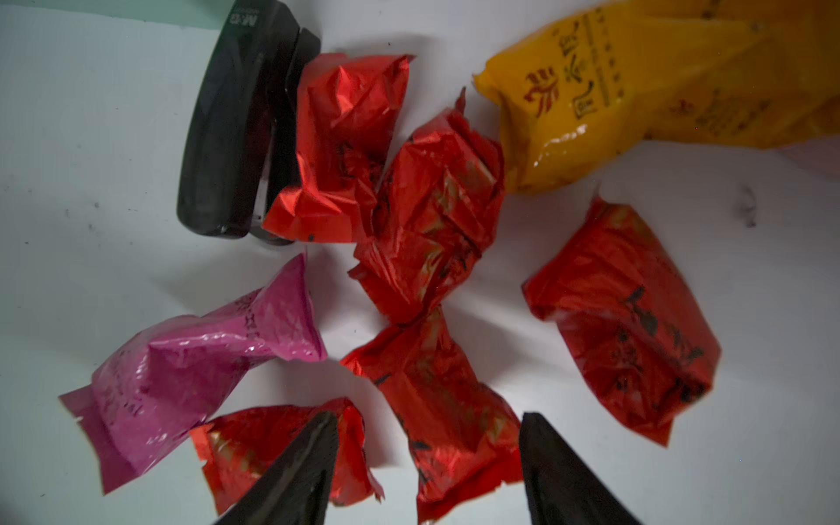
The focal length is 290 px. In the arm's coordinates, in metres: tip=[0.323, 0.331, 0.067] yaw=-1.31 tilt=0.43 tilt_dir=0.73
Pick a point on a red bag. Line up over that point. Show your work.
Red bag: pixel (449, 400)
Spot straight below the gripper: (433, 392)
Gap right in the image ≈ 0.006 m
Gap up in the image ≈ -0.005 m
Image right, in the arm's axes = (cos(yaw), sin(yaw)) = (cos(-1.31), sin(-1.31)) = (0.258, -0.966)
Image up, in the arm's axes = (-sin(yaw), cos(yaw)) = (0.966, 0.258)
Move = gap right × image right + gap up × image up = 0.006 × (0.258, -0.966) + (-0.005) × (0.966, 0.258) = (-0.003, -0.007) m
New position = tip + move = (0.323, 0.331) + (-0.003, -0.007) = (0.320, 0.324) m
Distance to move = √((-0.003)² + (-0.007)²) = 0.008 m
Lined up already (within 0.02 m)? 0.008 < 0.02, so yes
